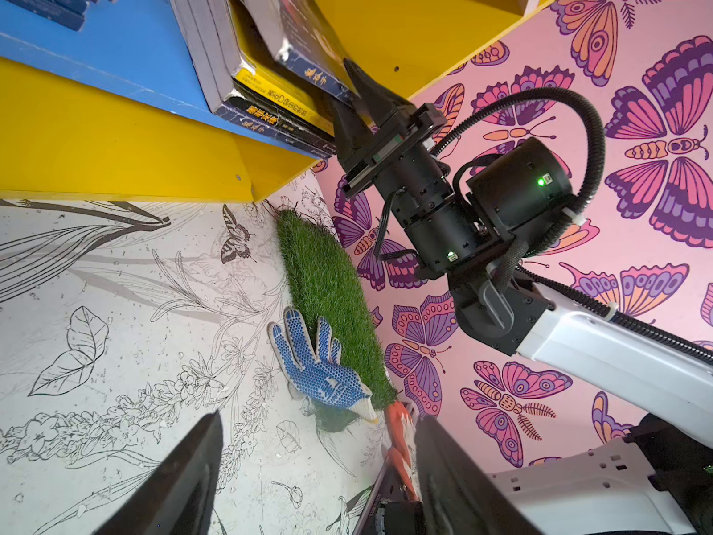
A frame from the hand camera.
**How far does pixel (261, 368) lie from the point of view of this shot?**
It's about 14.4 in away.

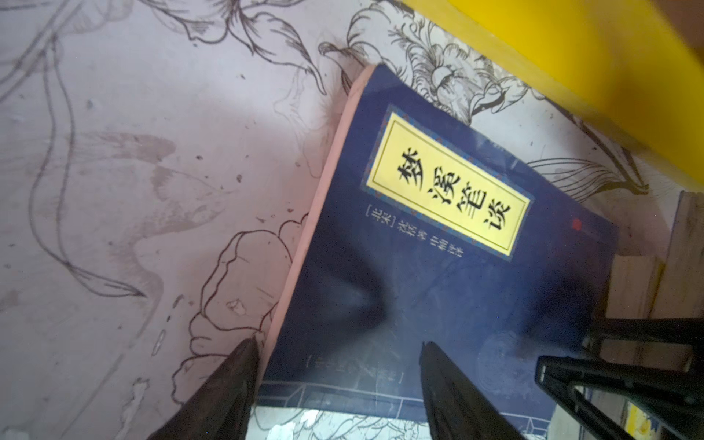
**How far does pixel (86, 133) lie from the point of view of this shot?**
It's about 3.1 in away.

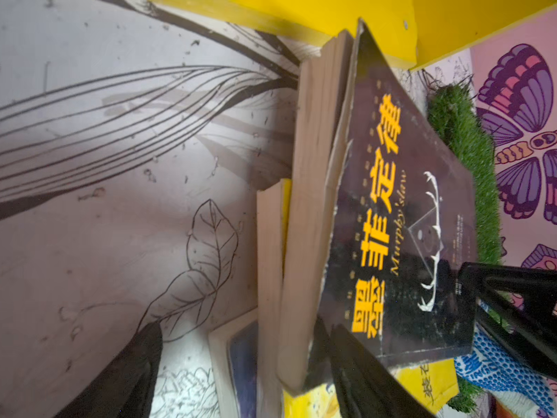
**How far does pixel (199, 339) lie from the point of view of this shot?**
It's about 4.3 in away.

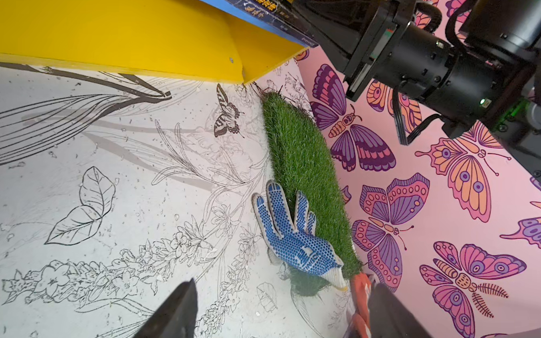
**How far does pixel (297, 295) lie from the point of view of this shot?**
It's about 17.4 in away.

